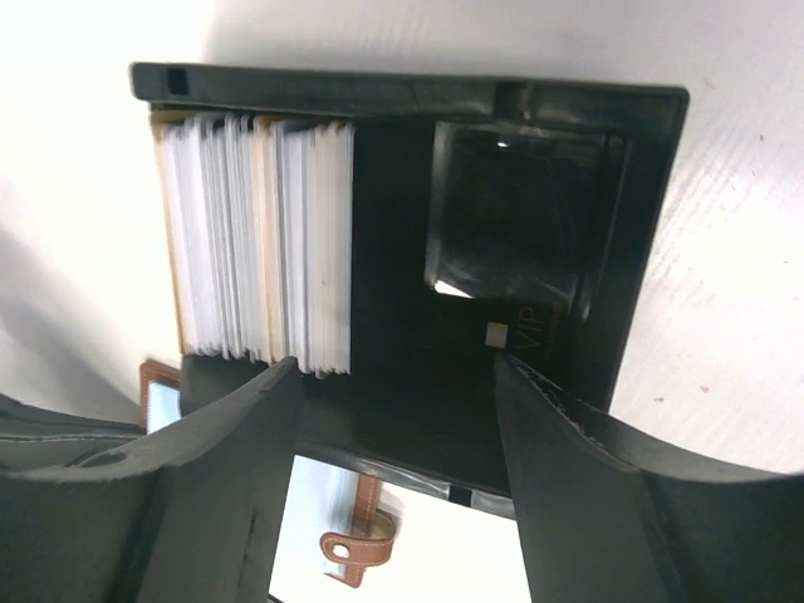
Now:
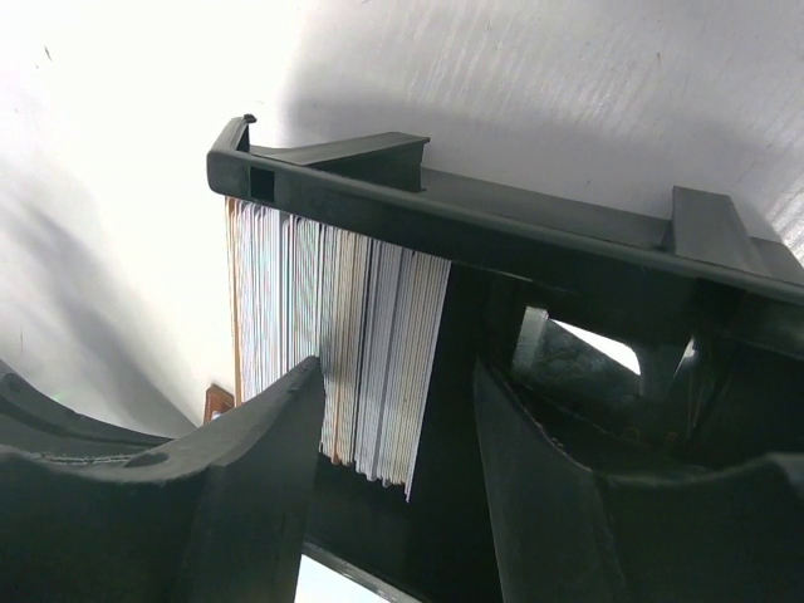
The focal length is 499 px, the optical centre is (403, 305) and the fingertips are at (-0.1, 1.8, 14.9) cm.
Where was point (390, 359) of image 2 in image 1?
[306, 249]
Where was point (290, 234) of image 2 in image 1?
[209, 149]
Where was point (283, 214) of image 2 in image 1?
[200, 128]
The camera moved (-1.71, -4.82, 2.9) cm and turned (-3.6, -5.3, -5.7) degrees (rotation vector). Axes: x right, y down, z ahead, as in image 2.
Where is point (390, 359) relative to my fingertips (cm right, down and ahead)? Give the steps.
Match in image 1: (306, 249)
Lens distortion: small
With the camera's turn undone = (306, 249) rotated by (3.6, 5.3, 5.7) degrees = (360, 211)
Parallax in y = 211 - 359 = -148 px
Pixels from centre = 211 - 305 = -94 px
Depth = (focal length * move down - pixels from centre * move ahead) / parallax = (499 * (-4.82) - (-94) * 2.9) / (-148) = (-2405.18 - (-272.6)) / (-148) = -2132.58 / (-148) = 14.4 cm
Right of the camera = (x - centre x) * depth / focal length = (390 - 403) * 14.4 / 499 = -0.4 cm
Down from the camera = (y - centre y) * depth / focal length = (359 - 305) * 14.4 / 499 = 1.6 cm
From the fingertips = (right, down, depth) - fingertips = (-0.4, 1.6, 14.4) - (-0.1, 1.8, 14.9) = (-0.3, -0.2, -0.5) cm
Between the fingers? yes
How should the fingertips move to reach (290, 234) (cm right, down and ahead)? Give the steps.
Match in image 1: (209, 149)
Lens distortion: small
With the camera's turn undone = (209, 149) rotated by (3.6, 5.3, 5.7) degrees = (274, 103)
Parallax in y = 103 - 234 = -131 px
Pixels from centre = 103 - 305 = -202 px
Depth = (focal length * move down - pixels from centre * move ahead) / parallax = (499 * (-4.82) - (-202) * 2.9) / (-131) = (-2405.18 - (-585.8)) / (-131) = -1819.38 / (-131) = 13.9 cm
Right of the camera = (x - centre x) * depth / focal length = (290 - 403) * 13.9 / 499 = -3.1 cm
Down from the camera = (y - centre y) * depth / focal length = (234 - 305) * 13.9 / 499 = -2.0 cm
From the fingertips = (right, down, depth) - fingertips = (-3.1, -2.0, 13.9) - (-0.1, 1.8, 14.9) = (-3.0, -3.8, -1.0) cm
Between the fingers? no
